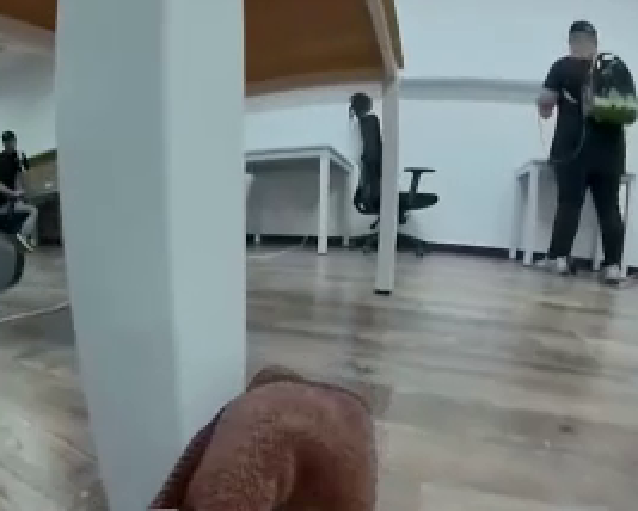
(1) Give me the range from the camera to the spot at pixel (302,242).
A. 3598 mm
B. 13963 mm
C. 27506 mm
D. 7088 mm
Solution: A
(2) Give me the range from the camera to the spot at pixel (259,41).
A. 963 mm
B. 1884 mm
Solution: A
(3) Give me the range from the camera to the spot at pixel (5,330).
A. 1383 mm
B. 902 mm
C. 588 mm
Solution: C
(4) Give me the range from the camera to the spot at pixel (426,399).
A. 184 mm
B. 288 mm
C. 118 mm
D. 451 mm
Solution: D
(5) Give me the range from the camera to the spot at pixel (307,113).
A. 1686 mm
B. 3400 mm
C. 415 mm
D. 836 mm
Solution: B
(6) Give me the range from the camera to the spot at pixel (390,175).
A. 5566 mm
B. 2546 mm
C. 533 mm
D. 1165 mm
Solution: D
